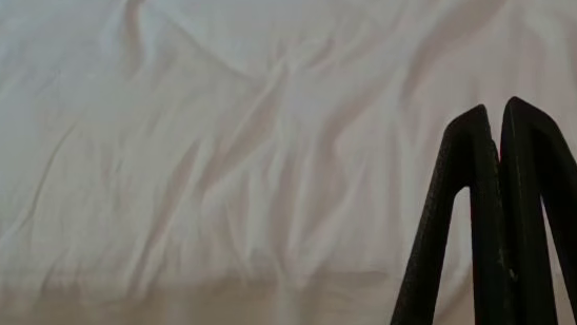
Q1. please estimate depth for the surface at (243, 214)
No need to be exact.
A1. about 16 inches

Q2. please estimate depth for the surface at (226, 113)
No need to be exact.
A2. about 18 inches

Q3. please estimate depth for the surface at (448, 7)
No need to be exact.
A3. about 20 inches

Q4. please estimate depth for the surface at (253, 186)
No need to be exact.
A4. about 17 inches

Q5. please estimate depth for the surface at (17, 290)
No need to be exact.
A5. about 17 inches

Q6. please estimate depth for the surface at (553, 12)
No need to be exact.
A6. about 19 inches

